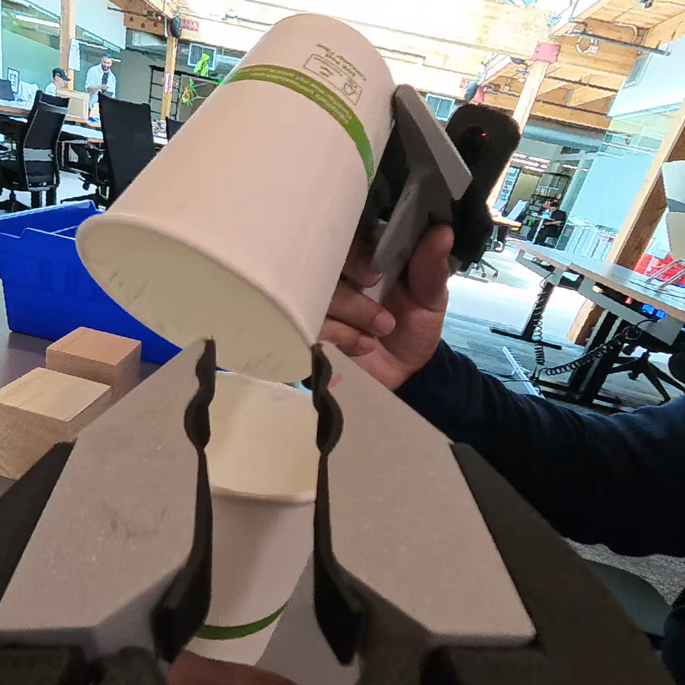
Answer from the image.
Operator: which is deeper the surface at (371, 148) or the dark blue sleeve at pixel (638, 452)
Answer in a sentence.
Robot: Between the surface at (371, 148) and the dark blue sleeve at pixel (638, 452), the object deeper in the scene is the dark blue sleeve at pixel (638, 452).
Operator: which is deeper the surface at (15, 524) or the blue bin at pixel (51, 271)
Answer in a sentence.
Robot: Between the surface at (15, 524) and the blue bin at pixel (51, 271), the object deeper in the scene is the blue bin at pixel (51, 271).
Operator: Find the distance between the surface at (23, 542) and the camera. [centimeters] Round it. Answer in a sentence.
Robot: The depth of the surface at (23, 542) is 6 cm.
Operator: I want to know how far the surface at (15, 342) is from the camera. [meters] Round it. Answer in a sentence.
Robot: In camera coordinates, the surface at (15, 342) has a depth of 0.42 m.
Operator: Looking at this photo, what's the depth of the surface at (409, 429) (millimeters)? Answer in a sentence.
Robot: The surface at (409, 429) appears at a camera distance of 100 mm.
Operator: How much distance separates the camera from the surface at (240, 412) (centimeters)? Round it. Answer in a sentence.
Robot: From the lens, the surface at (240, 412) is about 18 cm away.
